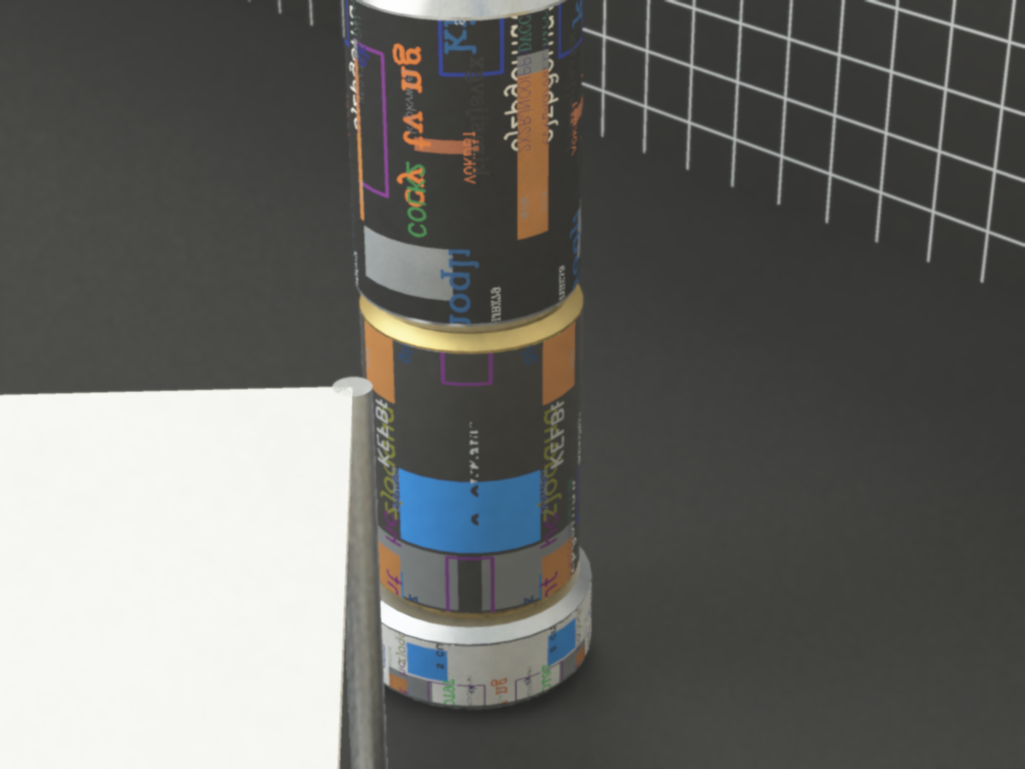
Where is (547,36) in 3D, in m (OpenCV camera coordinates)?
(0.010, -0.104, 0.644)

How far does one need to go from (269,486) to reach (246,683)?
7.6 centimetres

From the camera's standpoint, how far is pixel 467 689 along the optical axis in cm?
74.2

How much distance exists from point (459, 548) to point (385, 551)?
0.032m

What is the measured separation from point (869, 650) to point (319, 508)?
33.8 cm

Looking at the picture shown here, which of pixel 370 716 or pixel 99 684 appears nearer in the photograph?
pixel 99 684

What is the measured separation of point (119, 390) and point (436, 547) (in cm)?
27.6

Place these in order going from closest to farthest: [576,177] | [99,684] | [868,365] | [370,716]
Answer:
[99,684]
[370,716]
[576,177]
[868,365]

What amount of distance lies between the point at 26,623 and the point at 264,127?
30.59 inches

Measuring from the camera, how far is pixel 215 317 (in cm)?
101.0

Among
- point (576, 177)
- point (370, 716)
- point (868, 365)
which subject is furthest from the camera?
point (868, 365)

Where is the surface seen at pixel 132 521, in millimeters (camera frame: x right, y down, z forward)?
(-87, 31, 494)

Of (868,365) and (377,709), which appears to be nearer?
(377,709)

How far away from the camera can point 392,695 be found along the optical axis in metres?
0.759

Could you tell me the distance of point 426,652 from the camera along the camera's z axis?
73.7 centimetres

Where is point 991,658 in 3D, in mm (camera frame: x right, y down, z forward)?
(172, 98, 776)

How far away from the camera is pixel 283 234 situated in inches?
42.85

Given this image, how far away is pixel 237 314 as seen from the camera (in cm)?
101.3

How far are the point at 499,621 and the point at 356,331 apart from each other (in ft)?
0.948

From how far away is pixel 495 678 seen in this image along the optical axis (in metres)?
0.741

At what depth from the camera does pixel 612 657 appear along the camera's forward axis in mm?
777

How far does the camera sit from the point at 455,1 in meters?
0.632
